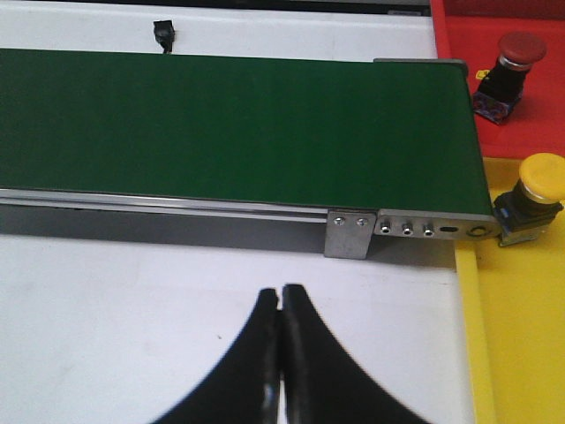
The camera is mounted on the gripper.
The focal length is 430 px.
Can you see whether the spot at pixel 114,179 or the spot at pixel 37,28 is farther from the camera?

spot at pixel 37,28

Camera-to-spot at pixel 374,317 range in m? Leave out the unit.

0.317

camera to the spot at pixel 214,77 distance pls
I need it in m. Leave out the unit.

0.361

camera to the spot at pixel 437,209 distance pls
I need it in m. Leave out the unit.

0.283

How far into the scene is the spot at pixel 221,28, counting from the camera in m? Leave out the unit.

0.502

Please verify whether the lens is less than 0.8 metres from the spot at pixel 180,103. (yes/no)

Yes.

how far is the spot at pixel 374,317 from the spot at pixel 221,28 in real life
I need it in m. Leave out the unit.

0.367

